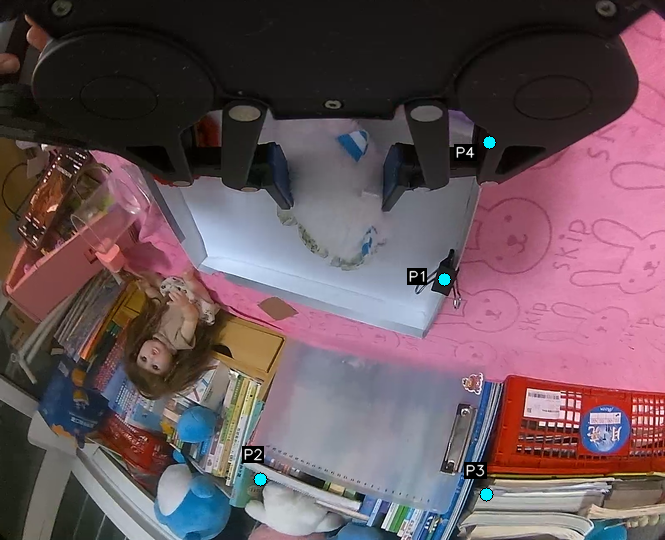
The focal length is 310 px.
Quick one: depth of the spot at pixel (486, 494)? 28.2 cm
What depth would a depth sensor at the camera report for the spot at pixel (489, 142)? 6.6 cm
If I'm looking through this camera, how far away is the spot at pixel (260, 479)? 47.4 cm
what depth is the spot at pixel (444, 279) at 22.5 cm
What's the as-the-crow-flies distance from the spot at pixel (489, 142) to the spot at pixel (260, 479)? 60.3 cm
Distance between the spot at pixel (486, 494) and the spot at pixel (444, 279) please 29.6 cm
